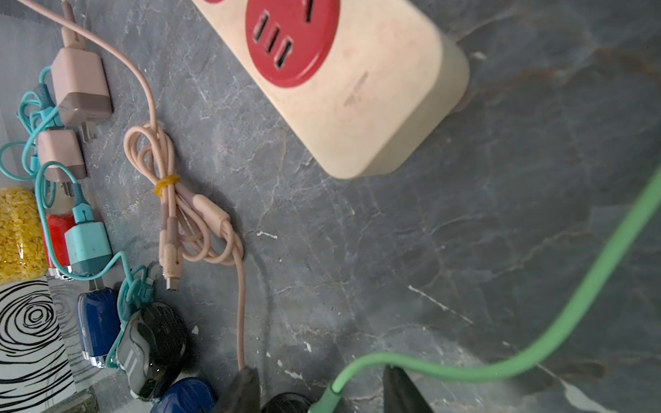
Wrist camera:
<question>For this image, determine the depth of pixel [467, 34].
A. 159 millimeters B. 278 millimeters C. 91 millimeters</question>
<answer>C.</answer>
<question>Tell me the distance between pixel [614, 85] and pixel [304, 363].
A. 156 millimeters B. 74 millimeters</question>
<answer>A.</answer>
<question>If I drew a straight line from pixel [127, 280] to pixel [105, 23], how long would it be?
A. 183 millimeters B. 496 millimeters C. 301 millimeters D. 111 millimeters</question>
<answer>A.</answer>
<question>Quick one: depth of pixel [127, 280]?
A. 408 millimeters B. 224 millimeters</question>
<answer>B.</answer>
